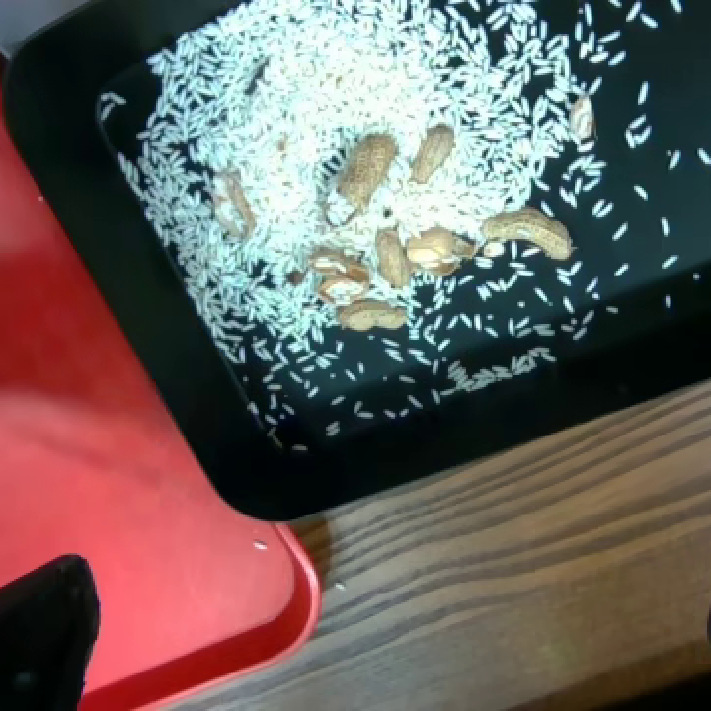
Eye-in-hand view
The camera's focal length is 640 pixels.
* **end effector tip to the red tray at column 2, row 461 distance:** 27 cm
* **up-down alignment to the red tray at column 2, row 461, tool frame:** down 10 cm
